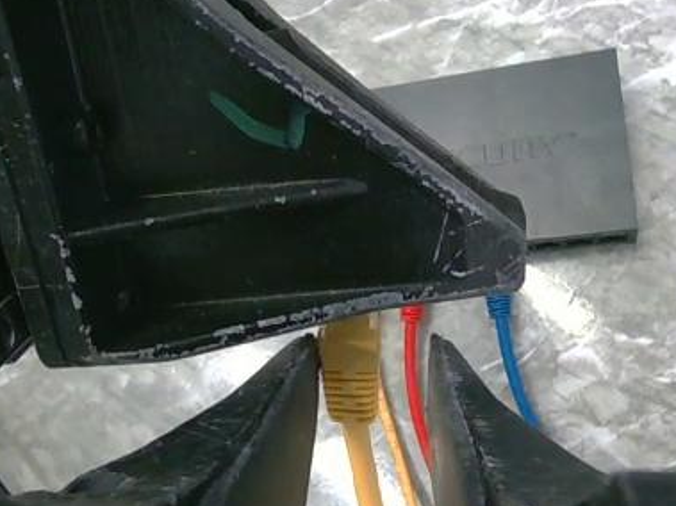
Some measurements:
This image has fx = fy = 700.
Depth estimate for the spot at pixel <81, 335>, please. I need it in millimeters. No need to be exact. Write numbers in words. One hundred twenty millimetres
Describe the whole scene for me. A black gripper with scuffed edges reaches over a grey marbled surface, with a yellow cable connector at its fingers. Behind it is a flat dark box with raised lettering, partly hidden by the gripper. Red, blue and yellow-orange cables run toward the bottom of the view.
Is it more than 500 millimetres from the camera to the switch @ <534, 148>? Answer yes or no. No
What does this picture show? It shows a black gripper at a yellow cable connector, near a dark flat box and some coloured cables on a marbled surface.
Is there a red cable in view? Yes, there is.
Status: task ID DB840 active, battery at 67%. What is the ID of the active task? The active task ID is DB840.
